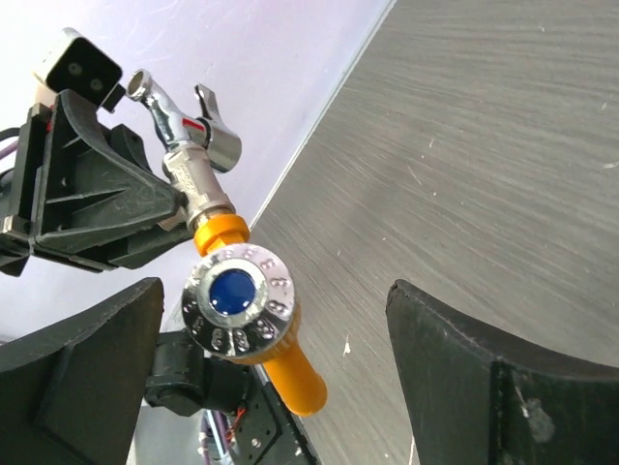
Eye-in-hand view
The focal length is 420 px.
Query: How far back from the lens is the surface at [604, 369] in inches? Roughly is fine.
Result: 3
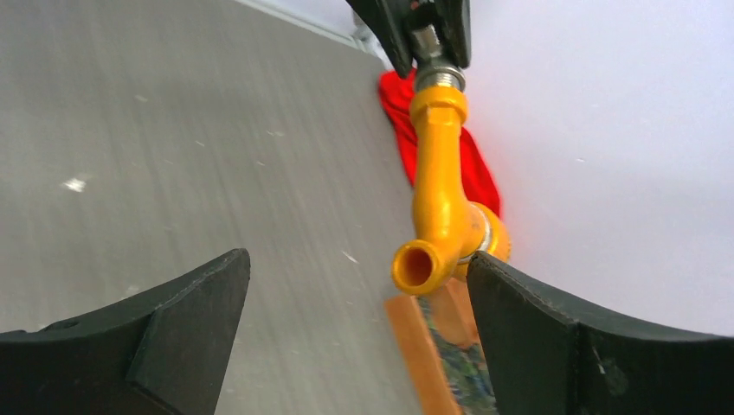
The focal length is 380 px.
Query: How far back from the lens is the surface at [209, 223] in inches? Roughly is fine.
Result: 14
